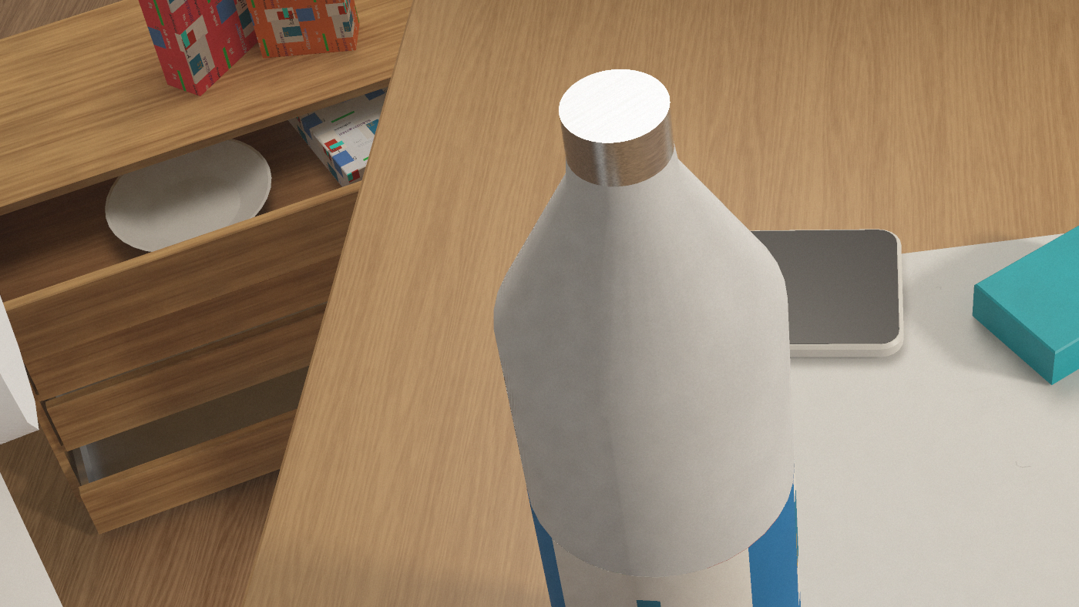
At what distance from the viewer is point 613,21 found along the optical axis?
1.032m

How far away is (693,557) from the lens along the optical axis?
0.584 metres

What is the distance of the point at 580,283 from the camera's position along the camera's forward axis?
1.725ft

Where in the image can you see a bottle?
[649, 373]

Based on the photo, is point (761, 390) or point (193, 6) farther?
point (193, 6)

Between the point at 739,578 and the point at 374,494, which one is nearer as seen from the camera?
the point at 739,578

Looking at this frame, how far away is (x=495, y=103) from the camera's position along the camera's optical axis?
3.271ft

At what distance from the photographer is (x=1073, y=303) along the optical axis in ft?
2.698

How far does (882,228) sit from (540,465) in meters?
0.372

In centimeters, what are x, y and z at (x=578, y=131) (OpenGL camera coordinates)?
(1.0, 4.6, -50.2)

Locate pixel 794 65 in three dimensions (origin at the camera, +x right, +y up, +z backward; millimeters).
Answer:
(134, 125, -988)

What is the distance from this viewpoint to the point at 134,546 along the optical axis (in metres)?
1.956

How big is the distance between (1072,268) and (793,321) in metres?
0.125

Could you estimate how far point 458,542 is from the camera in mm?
802

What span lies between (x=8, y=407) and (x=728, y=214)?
0.243 metres

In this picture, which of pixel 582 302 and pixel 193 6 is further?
pixel 193 6

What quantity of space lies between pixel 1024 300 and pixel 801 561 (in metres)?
0.159

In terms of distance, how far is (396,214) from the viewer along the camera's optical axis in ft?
3.108
